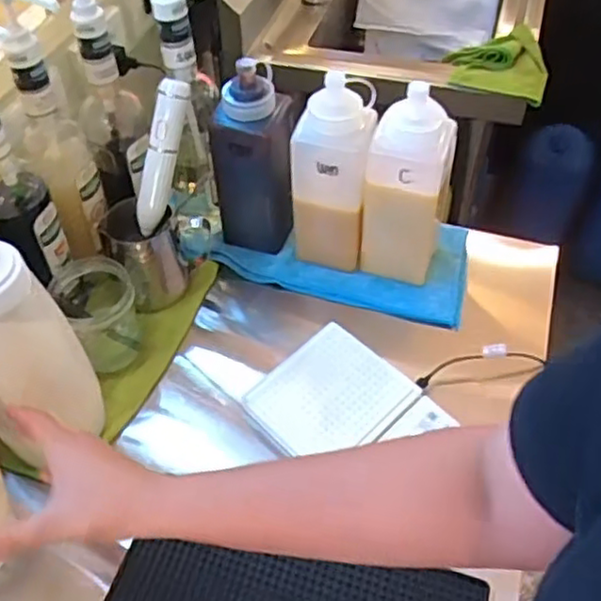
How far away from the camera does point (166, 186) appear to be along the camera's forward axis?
0.71 meters

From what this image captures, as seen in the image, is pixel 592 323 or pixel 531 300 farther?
pixel 531 300

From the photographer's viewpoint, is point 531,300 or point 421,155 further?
point 531,300

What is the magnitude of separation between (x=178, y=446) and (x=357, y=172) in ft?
1.95

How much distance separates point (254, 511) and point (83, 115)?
50.7cm

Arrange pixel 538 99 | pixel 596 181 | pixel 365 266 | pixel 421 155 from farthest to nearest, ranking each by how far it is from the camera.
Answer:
pixel 596 181
pixel 538 99
pixel 365 266
pixel 421 155

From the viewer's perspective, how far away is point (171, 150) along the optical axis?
0.69 metres

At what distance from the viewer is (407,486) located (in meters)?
0.43

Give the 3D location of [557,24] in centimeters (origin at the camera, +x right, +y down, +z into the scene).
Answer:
(53.9, -58.1, 141.8)

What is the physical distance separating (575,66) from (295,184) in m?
1.03

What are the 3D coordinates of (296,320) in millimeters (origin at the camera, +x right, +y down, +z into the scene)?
(-7, 26, 916)

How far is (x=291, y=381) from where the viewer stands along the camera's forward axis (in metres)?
0.68

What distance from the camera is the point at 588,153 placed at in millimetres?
1550

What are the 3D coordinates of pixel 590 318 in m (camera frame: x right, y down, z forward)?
(0.680, 0.039, 1.662)

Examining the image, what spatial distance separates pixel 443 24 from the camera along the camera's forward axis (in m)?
1.39

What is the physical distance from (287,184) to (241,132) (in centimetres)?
8.8

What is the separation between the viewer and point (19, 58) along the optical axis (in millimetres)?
591

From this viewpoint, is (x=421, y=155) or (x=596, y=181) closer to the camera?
(x=421, y=155)

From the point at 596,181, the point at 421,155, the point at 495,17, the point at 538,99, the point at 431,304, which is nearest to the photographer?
the point at 421,155

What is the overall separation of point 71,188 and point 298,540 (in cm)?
44.7

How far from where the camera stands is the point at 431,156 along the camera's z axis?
658 mm

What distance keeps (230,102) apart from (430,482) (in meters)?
0.44

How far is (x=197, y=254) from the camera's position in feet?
2.70
